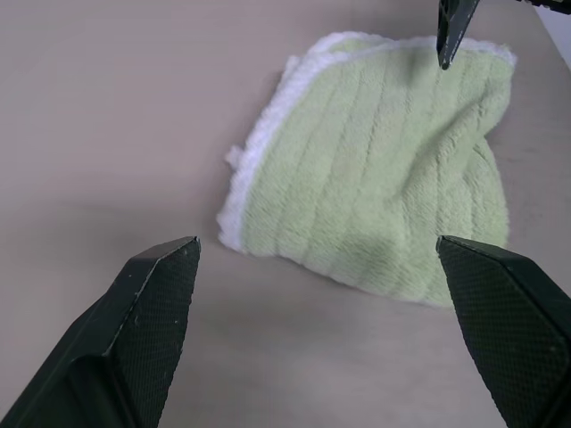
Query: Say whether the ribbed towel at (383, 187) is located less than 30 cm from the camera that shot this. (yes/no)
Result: Yes.
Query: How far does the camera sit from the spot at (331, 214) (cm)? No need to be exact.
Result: 17 cm.
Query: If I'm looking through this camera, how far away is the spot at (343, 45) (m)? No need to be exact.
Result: 0.22 m.
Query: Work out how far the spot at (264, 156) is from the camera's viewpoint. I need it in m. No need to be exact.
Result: 0.17 m.
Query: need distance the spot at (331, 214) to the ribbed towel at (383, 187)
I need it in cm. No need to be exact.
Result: 3 cm.
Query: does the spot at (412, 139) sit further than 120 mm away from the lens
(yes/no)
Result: Yes.
